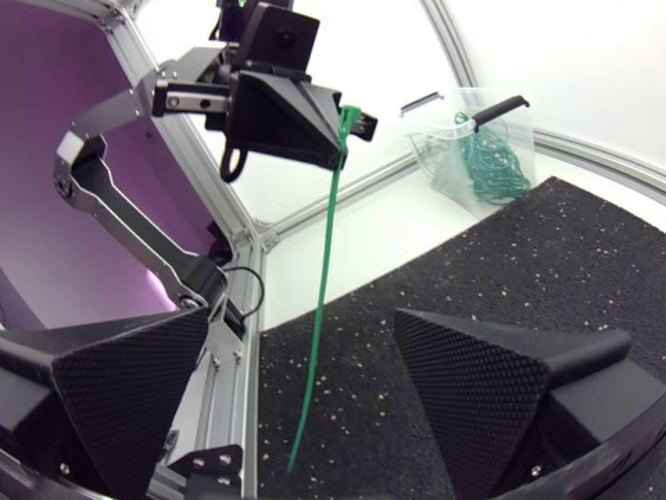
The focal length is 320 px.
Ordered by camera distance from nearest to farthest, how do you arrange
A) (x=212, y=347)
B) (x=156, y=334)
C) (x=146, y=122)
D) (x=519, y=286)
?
(x=156, y=334)
(x=519, y=286)
(x=212, y=347)
(x=146, y=122)

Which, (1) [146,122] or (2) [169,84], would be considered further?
(1) [146,122]

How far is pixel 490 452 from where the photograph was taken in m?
0.05

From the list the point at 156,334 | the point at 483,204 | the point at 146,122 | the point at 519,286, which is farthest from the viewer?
the point at 146,122

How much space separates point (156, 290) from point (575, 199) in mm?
2205

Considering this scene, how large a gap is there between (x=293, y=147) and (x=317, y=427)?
0.965 ft

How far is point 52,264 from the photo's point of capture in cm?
108.6

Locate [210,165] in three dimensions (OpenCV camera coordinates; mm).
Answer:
(-293, -201, 699)

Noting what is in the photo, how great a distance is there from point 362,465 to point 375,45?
835 mm

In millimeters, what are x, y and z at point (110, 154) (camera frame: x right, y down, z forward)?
(-1757, -745, 1967)

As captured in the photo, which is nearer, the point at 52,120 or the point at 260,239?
the point at 260,239

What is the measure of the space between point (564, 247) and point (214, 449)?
499 mm

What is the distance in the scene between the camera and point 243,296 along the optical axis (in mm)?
575

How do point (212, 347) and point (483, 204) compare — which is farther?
point (483, 204)

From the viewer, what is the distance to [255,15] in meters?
0.17

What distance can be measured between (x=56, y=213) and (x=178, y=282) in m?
1.58

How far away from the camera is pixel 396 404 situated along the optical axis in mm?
297

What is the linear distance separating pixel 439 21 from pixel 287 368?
0.85 metres

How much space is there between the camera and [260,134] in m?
0.17

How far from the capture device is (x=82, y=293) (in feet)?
4.03

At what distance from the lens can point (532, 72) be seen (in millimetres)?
498

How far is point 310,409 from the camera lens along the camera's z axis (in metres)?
0.34

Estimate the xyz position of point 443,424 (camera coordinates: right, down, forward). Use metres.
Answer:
(0.031, 0.047, 0.073)
